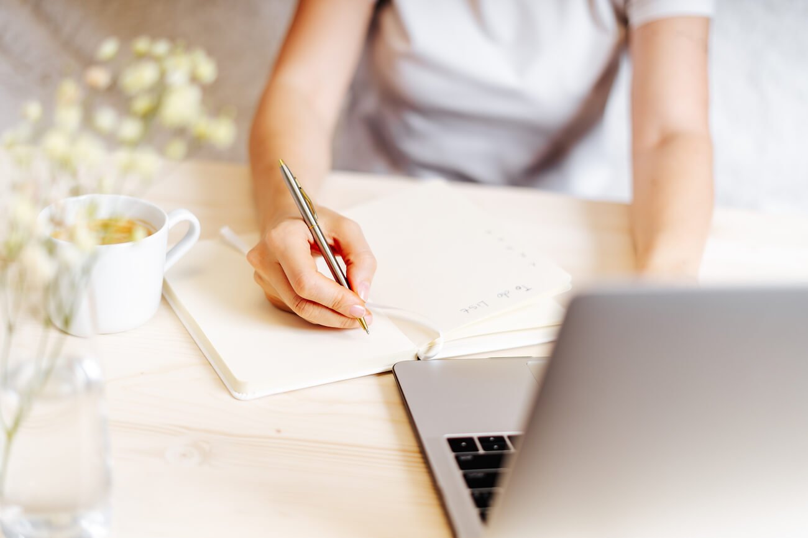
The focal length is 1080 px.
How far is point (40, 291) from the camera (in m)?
0.502
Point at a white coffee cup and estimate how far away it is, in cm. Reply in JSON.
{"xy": [119, 263], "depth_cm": 67.2}
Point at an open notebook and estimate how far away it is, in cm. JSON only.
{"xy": [409, 279], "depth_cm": 77.5}
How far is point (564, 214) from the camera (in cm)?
92.9
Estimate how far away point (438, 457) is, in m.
0.630
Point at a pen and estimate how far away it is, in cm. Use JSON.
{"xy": [315, 228], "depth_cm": 72.6}
